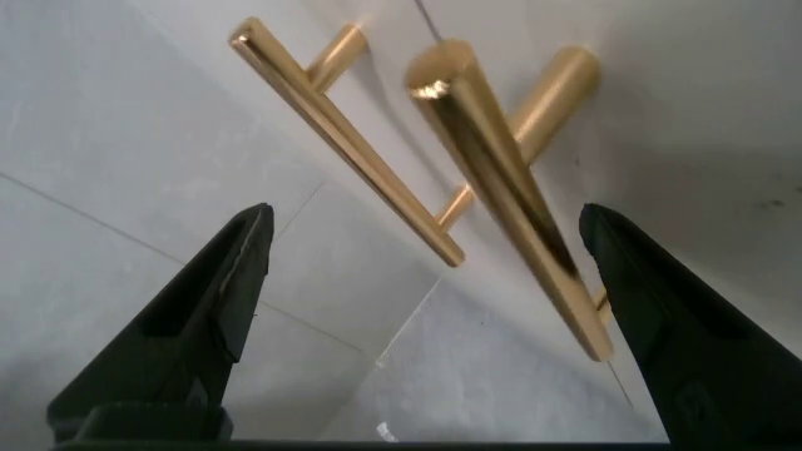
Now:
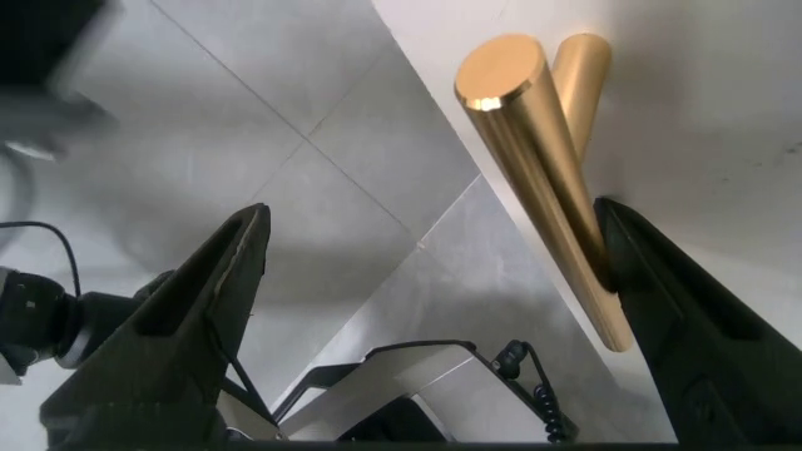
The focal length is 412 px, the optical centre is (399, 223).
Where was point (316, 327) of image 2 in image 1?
out of view
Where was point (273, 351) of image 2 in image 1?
out of view
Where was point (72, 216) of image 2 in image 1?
out of view
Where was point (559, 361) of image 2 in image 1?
out of view
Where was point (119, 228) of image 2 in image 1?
out of view
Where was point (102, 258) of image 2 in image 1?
out of view
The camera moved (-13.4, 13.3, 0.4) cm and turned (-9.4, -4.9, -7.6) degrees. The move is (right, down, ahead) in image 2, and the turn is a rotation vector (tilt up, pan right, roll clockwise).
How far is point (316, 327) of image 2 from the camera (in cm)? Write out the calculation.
Same point in image 1: out of view, so can't triangulate
Depth ≈ 90.3 cm
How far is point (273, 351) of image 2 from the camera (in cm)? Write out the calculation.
Same point in image 1: out of view, so can't triangulate
Depth ≈ 87.8 cm
